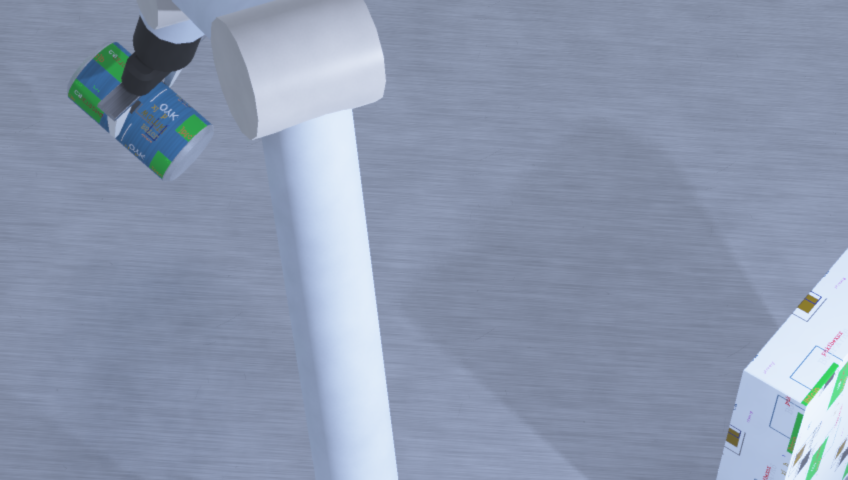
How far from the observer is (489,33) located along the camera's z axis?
6.499 ft

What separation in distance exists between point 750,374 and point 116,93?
581 mm

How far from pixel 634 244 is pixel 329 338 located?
24.21 inches

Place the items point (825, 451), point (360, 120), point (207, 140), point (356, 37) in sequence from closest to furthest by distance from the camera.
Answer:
point (356, 37) < point (825, 451) < point (207, 140) < point (360, 120)

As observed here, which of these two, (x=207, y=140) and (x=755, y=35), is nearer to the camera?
(x=207, y=140)

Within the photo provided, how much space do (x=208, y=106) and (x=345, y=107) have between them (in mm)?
775

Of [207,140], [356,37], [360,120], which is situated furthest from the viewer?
[360,120]

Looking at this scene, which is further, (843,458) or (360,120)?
(360,120)

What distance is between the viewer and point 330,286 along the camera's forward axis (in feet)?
3.955

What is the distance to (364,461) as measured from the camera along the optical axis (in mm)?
1294

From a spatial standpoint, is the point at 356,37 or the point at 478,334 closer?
the point at 356,37

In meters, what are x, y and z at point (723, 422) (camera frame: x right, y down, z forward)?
(0.266, 0.162, 1.641)

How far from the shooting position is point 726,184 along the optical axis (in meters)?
1.839

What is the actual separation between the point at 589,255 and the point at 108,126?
0.472 metres

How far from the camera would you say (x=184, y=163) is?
5.382ft

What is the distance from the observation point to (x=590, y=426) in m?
1.634

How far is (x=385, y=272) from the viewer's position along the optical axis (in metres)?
1.749

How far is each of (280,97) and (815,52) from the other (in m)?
1.009

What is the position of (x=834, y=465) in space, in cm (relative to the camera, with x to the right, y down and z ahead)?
(33.8, 18.6, 152.6)

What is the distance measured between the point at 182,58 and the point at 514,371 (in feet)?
1.373

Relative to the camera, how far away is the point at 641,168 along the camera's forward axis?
72.86 inches

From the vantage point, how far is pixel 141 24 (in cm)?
149.2

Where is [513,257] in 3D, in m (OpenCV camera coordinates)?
(0.085, 0.017, 1.766)
